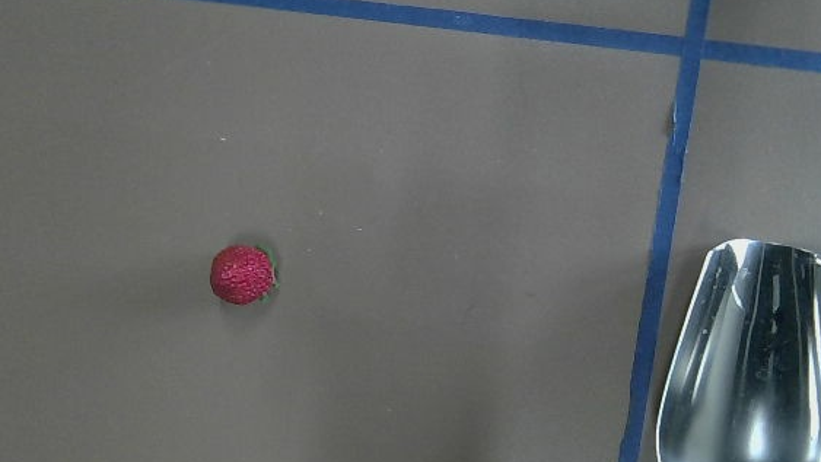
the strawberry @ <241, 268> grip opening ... 3.1 cm
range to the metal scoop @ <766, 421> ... 31.5 cm
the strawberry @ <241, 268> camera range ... 34.1 cm
